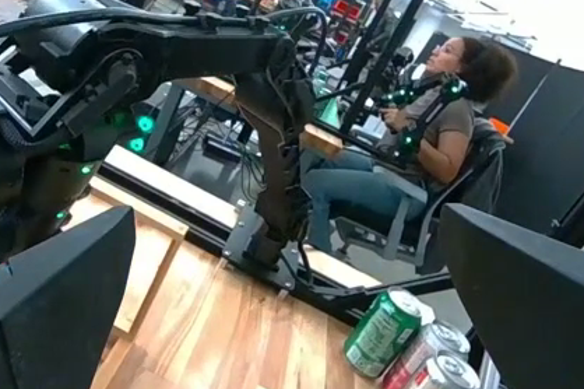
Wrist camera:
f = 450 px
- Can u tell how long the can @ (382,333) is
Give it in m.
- My estimate is 0.131m.
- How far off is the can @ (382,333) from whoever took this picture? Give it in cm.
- I'd estimate 62.4cm.
